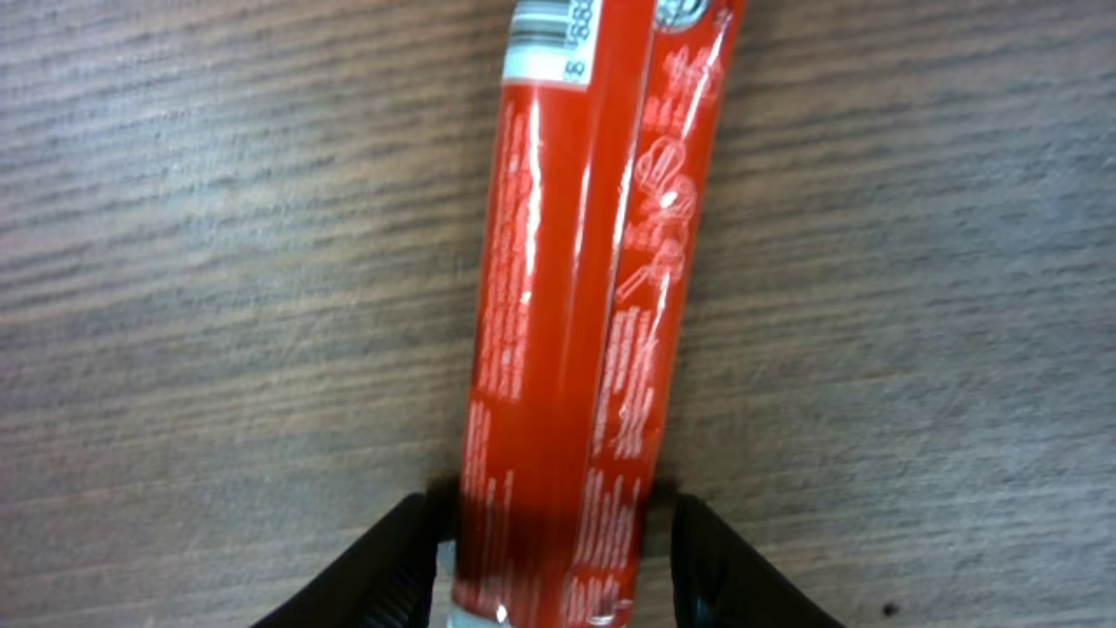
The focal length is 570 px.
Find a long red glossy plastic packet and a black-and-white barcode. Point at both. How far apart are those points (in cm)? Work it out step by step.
Long red glossy plastic packet: at (618, 61), depth ≈ 6.8 cm
Black-and-white barcode: at (551, 40), depth ≈ 6.9 cm
Offset in the image plane ≈ 0.9 cm
Depth offset = 6.9 − 6.8 = 0.1 cm
Distance = √(offset in the image plane² + depth offset²) = √(0.9² + 0.1²) = 0.9 cm
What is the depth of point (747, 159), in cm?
8.3
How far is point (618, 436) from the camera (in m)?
0.080
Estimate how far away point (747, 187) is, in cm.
8.4
